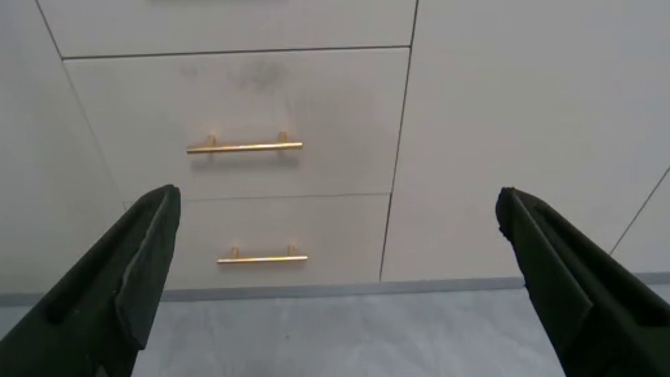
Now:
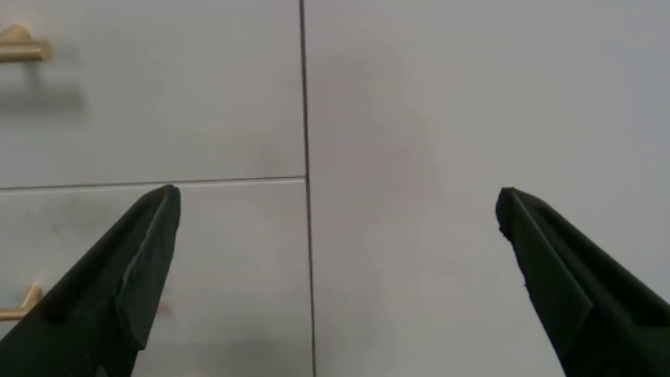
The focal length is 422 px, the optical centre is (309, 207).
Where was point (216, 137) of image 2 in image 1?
[357, 15]
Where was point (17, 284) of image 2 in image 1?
[202, 132]
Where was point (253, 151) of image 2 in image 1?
[377, 26]
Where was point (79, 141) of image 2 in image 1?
[278, 16]
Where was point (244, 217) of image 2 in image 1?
[361, 77]
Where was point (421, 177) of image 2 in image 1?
[473, 47]
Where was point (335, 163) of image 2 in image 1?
[422, 35]
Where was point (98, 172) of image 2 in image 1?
[283, 39]
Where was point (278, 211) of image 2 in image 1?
[382, 73]
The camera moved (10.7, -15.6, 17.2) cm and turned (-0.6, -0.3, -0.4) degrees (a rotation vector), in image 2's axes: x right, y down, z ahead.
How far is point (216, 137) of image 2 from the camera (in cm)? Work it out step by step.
Match in image 1: (357, 15)
Lens distortion: small
Corrected for the turn = (357, 15) rotated by (0.6, 0.3, 0.4) degrees = (361, 10)
Parallax in x = 361 - 216 = 145 px
Pixels from centre = 361 - 309 = 52 px
Depth = (focal length × move right - pixels from centre × move ahead) / parallax = (422 × 10.7 - 52 × 17.2) / 145 = (4515.4 - 894.4) / 145 = 3621 / 145 = 25.0 cm
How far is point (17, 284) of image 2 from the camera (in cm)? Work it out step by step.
Match in image 1: (202, 132)
Lens distortion: small
Corrected for the turn = (202, 132) rotated by (0.6, 0.3, 0.4) degrees = (205, 127)
Parallax in x = 205 - 17 = 188 px
Pixels from centre = 205 - 309 = -104 px
Depth = (focal length × move right - pixels from centre × move ahead) / parallax = (422 × 10.7 - (-104) × 17.2) / 188 = (4515.4 - (-1788.8)) / 188 = 6304.2 / 188 = 33.5 cm
